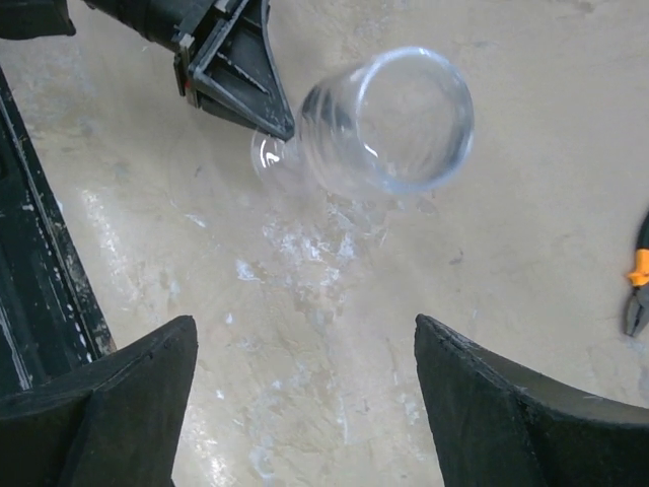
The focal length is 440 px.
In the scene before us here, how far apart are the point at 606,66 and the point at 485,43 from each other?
5.24 inches

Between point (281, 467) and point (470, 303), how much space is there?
0.773 ft

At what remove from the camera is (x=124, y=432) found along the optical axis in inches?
3.42

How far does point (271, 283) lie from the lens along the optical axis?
1.395 ft

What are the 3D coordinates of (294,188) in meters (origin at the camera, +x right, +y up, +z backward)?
(-0.030, 0.055, -0.441)

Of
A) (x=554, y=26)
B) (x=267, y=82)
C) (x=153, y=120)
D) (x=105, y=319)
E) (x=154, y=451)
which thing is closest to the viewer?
(x=154, y=451)

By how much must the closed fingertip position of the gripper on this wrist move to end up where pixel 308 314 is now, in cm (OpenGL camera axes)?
(-0.9, -4.0, -27.5)

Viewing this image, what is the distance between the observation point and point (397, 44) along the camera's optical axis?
1.543 feet

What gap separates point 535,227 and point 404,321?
0.16 meters

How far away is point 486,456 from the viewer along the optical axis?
0.09 meters

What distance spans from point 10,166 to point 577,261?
57.6cm

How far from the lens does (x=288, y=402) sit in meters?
0.41

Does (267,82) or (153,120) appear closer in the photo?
(267,82)

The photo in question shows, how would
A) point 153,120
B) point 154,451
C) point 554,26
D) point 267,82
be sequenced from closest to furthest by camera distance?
point 154,451, point 267,82, point 153,120, point 554,26

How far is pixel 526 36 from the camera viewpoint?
0.48m

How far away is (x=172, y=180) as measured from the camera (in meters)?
0.44

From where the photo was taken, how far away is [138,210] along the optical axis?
430 millimetres

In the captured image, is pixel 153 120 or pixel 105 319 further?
pixel 153 120

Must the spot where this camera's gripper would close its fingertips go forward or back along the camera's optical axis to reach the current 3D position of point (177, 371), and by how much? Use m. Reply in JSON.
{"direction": "back", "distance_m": 0.025}

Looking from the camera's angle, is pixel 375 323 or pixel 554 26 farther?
pixel 554 26

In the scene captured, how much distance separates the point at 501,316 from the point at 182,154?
35.4 centimetres

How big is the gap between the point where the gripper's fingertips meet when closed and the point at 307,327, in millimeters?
278

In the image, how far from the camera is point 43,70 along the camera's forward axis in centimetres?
44.7

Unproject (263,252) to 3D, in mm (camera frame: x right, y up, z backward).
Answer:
(-60, -9, -429)

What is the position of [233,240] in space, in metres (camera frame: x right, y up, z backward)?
(-0.089, 0.002, -0.430)

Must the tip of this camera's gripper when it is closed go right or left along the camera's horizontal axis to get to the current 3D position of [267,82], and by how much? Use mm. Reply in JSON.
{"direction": "left", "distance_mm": 37}

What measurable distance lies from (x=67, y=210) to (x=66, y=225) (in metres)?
0.01
